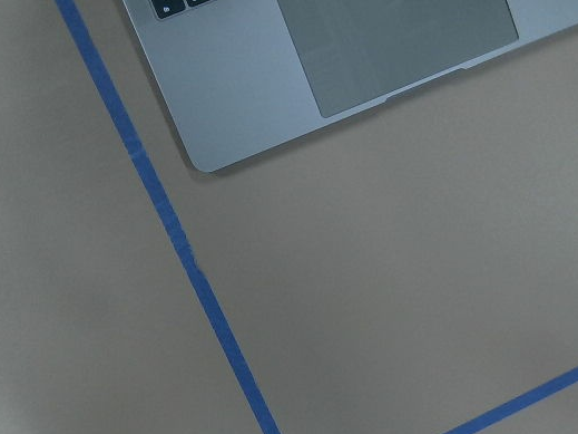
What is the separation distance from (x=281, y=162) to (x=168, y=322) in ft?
0.408

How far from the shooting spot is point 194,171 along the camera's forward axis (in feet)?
1.057

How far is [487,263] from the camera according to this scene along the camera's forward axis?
0.347 metres

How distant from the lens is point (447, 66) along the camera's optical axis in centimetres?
32.9

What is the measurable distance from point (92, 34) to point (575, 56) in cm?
30.8

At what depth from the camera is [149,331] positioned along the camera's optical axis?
1.071 ft

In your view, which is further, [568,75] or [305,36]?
[568,75]

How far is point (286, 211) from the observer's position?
1.083ft

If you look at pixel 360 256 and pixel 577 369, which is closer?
pixel 360 256

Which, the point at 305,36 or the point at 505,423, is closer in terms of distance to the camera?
the point at 305,36

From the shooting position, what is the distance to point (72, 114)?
1.024ft

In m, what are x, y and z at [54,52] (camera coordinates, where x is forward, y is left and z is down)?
(0.308, 0.140, -0.097)

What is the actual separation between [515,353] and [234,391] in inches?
7.60

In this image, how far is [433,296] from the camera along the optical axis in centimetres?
34.5

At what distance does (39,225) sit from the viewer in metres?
0.315

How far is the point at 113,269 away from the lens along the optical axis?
0.321m

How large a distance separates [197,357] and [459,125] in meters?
0.226

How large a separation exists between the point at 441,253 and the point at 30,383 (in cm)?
27.6

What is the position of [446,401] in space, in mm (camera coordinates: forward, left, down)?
(351, -107, 126)

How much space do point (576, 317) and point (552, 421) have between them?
7.5 centimetres

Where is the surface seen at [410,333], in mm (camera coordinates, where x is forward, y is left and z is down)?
(345, -81, 78)
